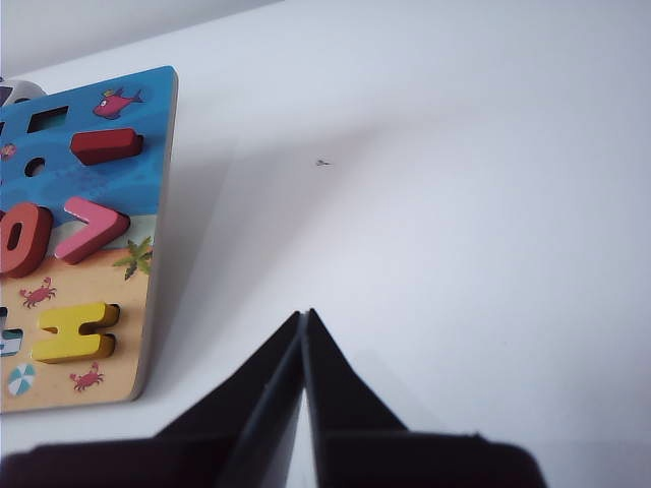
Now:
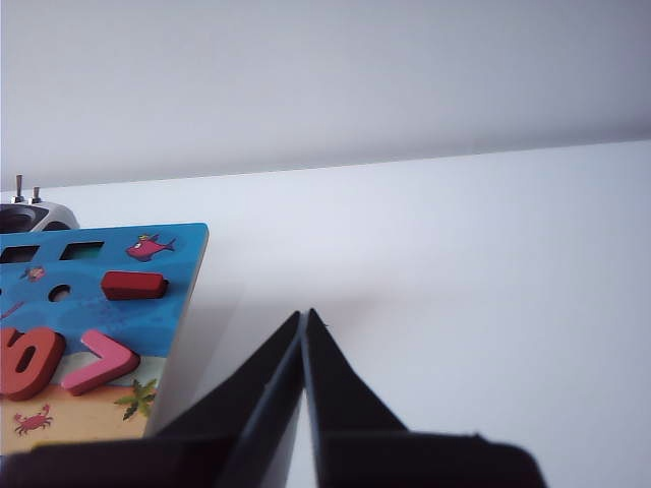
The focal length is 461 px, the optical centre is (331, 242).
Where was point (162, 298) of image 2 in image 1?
[140, 155]
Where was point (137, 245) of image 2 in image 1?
[103, 103]
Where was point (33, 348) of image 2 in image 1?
[19, 224]
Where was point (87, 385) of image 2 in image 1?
[82, 253]
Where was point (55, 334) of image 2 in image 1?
[38, 208]
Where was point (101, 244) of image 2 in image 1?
[66, 109]
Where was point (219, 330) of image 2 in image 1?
[215, 186]
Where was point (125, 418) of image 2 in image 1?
[126, 278]
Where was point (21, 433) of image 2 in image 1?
[30, 306]
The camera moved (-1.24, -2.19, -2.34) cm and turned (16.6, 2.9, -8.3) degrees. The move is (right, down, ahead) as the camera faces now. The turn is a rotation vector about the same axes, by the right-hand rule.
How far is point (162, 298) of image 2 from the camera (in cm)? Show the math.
Match in image 1: (140, 155)
Lens distortion: small
With the camera's turn undone = (140, 155) rotated by (-16.6, -2.9, 8.3) degrees = (121, 260)
Disparity in x = 121 - 162 = -41 px
Pixels from centre = 121 - 331 = -210 px
Depth = (focal length * move right - pixels from centre * move ahead) / disparity = (461 * (-1.24) - (-210) * (-2.34)) / (-41) = (-571.64 - 491.4) / (-41) = -1063.04 / (-41) = 25.9 cm
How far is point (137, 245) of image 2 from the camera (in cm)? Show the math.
Match in image 1: (103, 103)
Lens distortion: small
With the camera's turn undone = (103, 103) rotated by (-16.6, -2.9, 8.3) degrees = (99, 207)
Disparity in x = 99 - 137 = -38 px
Pixels from centre = 99 - 331 = -232 px
Depth = (focal length * move right - pixels from centre * move ahead) / disparity = (461 * (-1.24) - (-232) * (-2.34)) / (-38) = (-571.64 - 542.88) / (-38) = -1114.52 / (-38) = 29.3 cm
